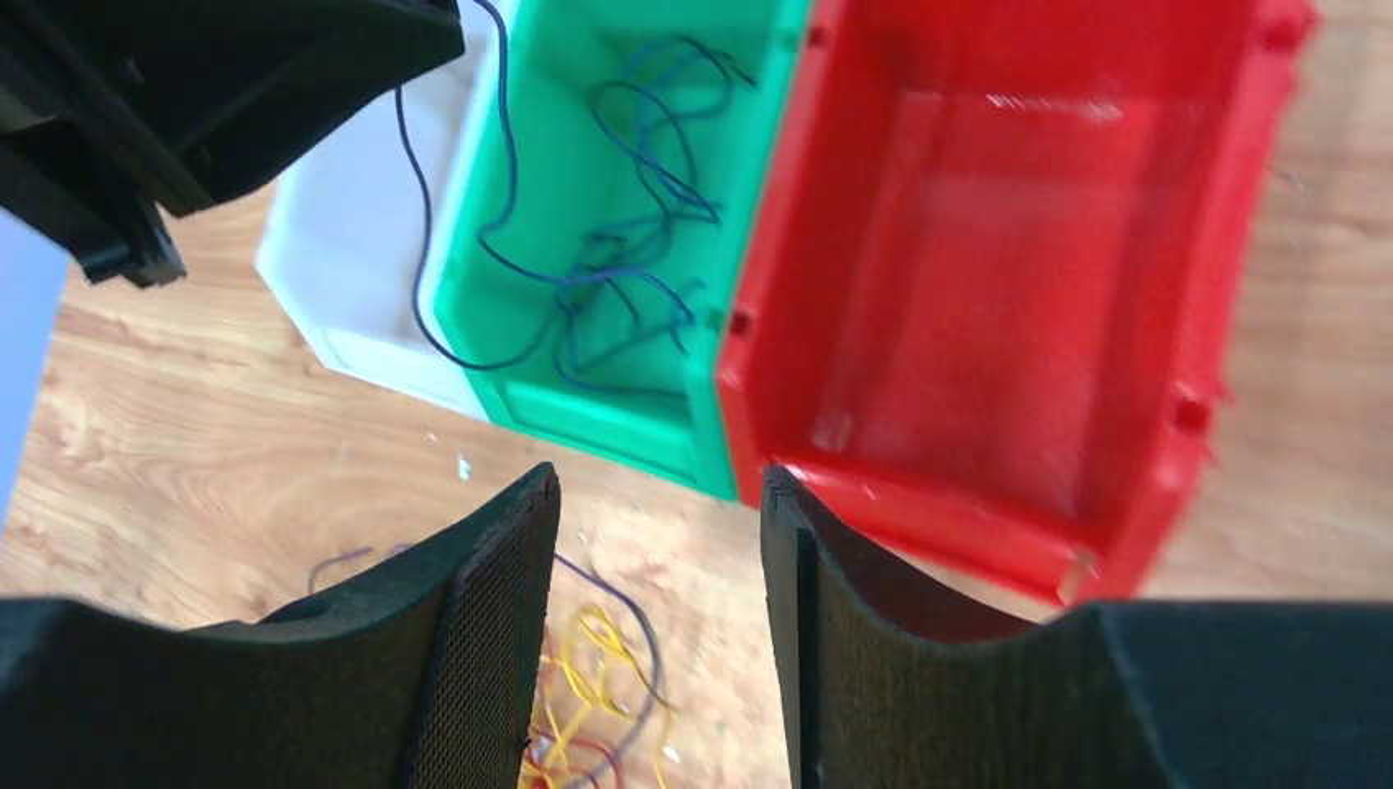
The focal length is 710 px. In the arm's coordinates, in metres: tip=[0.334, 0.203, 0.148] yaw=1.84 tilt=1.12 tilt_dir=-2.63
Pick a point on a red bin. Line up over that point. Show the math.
Red bin: pixel (974, 349)
Going straight down, the gripper lands at: (834, 505)
Gap right in the image ~ 0.054 m
Gap up in the image ~ 0.054 m
Image right, in the arm's axes = (cos(yaw), sin(yaw)) = (cos(1.84), sin(1.84)) = (-0.266, 0.964)
Image up, in the arm's axes = (-sin(yaw), cos(yaw)) = (-0.964, -0.266)
Move = gap right * image right + gap up * image up = 0.054 * (-0.266, 0.964) + 0.054 * (-0.964, -0.266) = (-0.066, 0.038) m
Target = tip + move = (0.334, 0.203) + (-0.066, 0.038) = (0.268, 0.241) m
Distance to move = sqrt((-0.066)**2 + 0.038**2) = 0.076 m
Lined up to begin with (within 0.02 m)? 0.076 >= 0.02, so no
